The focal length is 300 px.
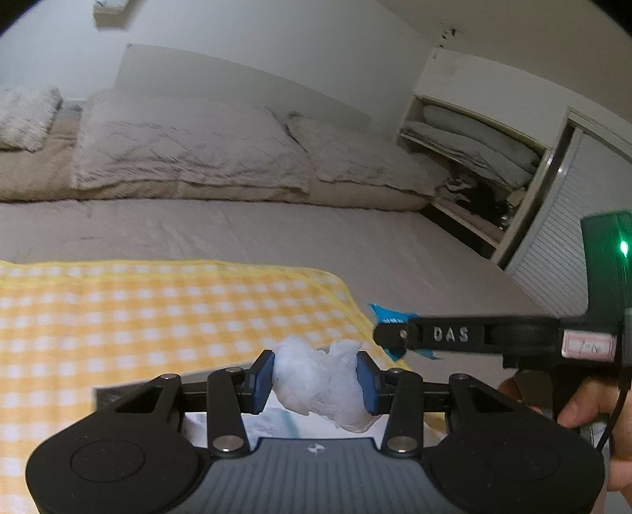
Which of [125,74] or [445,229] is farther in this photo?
[445,229]

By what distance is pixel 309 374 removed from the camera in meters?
0.14

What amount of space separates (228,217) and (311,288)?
0.30 metres

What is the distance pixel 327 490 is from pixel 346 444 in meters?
0.02

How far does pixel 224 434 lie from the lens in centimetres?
6.4

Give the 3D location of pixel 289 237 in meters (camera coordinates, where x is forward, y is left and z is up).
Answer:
(0.711, 0.063, 0.125)

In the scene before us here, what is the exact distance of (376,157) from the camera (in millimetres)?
1135

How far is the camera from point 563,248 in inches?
36.13

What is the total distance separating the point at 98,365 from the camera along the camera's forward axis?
0.865 ft

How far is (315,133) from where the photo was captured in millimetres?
1042

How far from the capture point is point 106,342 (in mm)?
291

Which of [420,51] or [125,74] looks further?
[420,51]

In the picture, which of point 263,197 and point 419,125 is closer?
point 263,197

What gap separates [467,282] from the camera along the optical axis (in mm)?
882

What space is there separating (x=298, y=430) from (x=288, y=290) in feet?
0.90

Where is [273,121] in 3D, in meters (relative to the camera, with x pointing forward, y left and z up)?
(0.920, 0.146, 0.590)

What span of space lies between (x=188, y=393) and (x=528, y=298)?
128.3 cm

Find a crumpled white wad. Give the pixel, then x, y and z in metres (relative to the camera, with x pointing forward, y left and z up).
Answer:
(320, 385), at (0.134, -0.002, -0.046)
